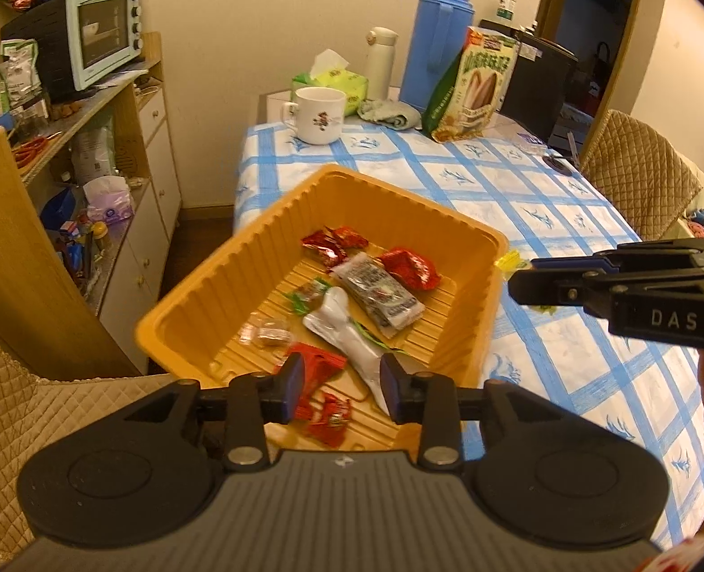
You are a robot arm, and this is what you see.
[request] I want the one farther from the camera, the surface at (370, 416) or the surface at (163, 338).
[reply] the surface at (370, 416)
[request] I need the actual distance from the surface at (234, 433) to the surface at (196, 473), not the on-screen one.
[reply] ~1.6 centimetres
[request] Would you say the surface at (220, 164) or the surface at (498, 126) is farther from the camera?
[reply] the surface at (220, 164)
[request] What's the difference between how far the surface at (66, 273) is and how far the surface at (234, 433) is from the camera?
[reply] ~39.5 centimetres
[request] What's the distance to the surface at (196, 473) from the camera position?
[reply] ~5.1 centimetres
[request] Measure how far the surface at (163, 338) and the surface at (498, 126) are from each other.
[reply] ~90.3 centimetres
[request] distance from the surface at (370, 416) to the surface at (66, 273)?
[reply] ~60.9 centimetres
